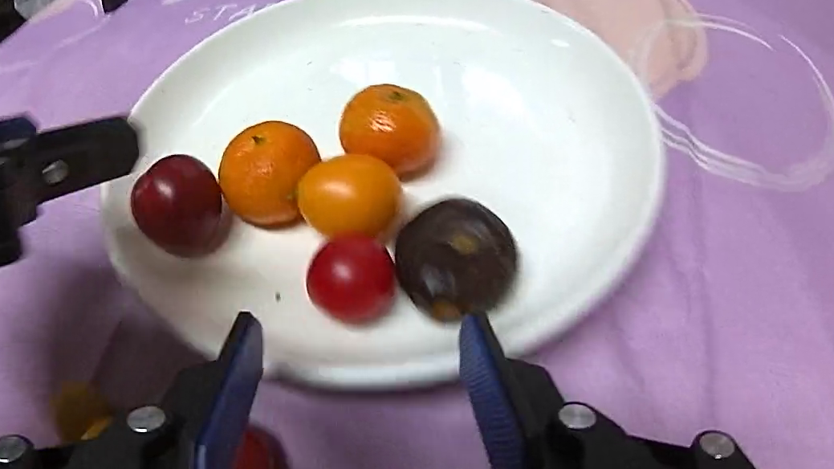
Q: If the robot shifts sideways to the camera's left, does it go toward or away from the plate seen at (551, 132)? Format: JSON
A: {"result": "away from"}
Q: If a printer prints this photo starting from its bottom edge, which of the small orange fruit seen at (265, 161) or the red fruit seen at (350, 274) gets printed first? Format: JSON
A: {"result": "the red fruit"}
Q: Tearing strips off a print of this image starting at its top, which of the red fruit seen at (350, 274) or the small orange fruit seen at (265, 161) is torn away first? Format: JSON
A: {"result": "the small orange fruit"}
